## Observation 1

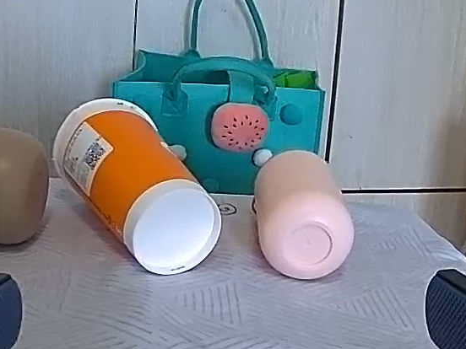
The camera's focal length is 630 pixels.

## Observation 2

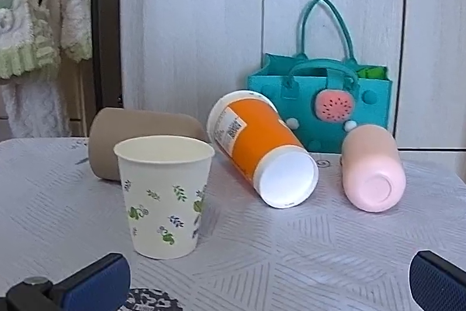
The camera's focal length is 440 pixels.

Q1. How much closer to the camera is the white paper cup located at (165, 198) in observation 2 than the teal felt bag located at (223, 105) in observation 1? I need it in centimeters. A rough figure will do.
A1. 56

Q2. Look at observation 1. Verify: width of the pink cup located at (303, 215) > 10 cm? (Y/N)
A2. N

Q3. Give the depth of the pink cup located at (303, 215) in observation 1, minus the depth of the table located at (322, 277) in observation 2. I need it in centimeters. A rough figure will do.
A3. 7

